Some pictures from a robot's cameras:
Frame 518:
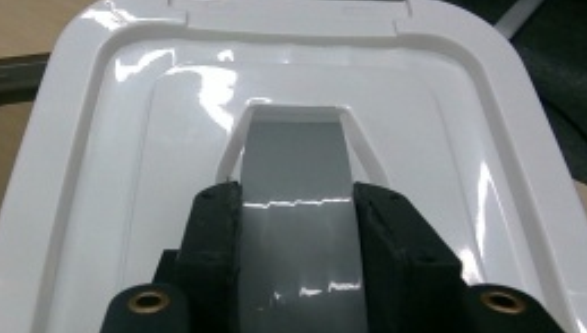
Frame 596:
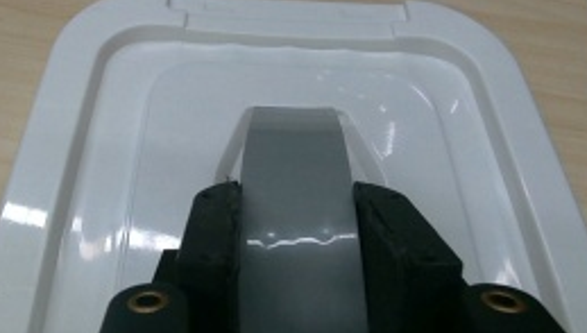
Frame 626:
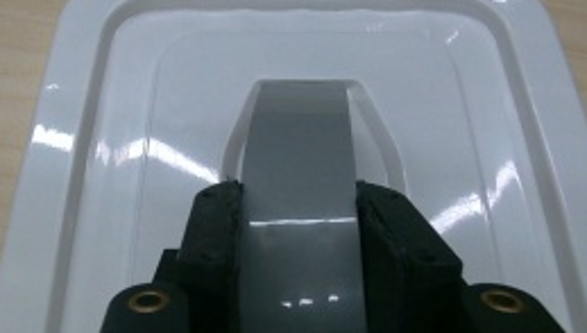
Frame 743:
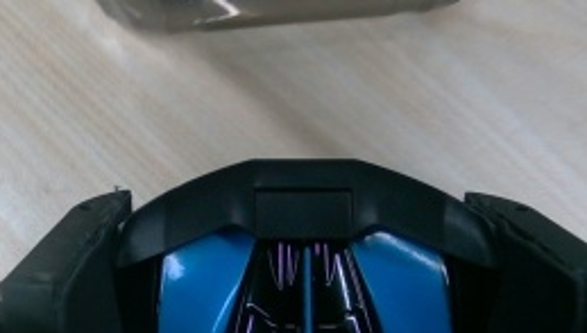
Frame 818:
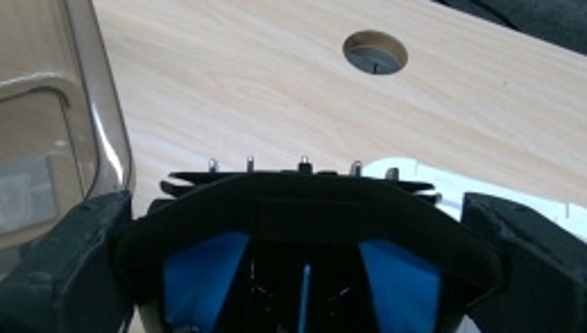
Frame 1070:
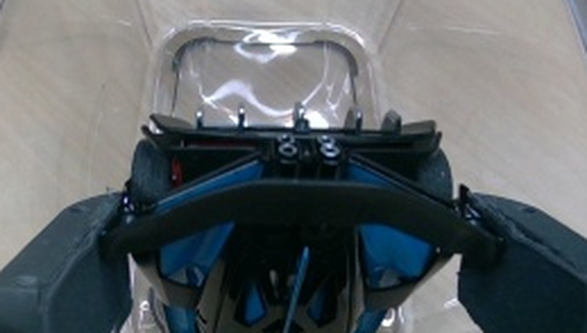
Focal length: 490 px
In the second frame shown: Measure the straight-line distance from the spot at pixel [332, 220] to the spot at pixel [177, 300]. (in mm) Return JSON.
{"answer_mm": 36}
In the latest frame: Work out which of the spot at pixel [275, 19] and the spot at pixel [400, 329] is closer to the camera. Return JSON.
{"answer": "spot at pixel [400, 329]"}
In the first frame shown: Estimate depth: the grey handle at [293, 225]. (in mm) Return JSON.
{"answer_mm": 90}
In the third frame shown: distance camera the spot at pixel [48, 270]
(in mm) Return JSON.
{"answer_mm": 131}
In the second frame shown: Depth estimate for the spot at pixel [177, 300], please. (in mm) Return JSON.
{"answer_mm": 68}
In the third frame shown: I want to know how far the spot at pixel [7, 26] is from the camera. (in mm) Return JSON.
{"answer_mm": 175}
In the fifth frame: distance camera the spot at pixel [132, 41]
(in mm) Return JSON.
{"answer_mm": 366}
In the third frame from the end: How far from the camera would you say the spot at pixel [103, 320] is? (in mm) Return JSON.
{"answer_mm": 73}
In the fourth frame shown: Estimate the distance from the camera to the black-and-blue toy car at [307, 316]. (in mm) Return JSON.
{"answer_mm": 72}
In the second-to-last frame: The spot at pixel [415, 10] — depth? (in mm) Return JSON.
{"answer_mm": 421}
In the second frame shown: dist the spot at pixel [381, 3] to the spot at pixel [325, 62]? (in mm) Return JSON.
{"answer_mm": 52}
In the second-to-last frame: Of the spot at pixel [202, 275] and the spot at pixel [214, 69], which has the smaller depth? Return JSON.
{"answer": "spot at pixel [202, 275]"}
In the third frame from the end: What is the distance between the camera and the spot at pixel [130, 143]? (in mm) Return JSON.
{"answer_mm": 140}
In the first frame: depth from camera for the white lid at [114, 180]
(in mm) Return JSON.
{"answer_mm": 144}
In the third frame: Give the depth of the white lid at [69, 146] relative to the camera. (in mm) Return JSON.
{"answer_mm": 146}
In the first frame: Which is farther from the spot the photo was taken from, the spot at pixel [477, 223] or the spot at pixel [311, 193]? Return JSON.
{"answer": "spot at pixel [477, 223]"}
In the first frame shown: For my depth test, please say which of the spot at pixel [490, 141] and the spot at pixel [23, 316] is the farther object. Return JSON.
{"answer": "spot at pixel [490, 141]"}
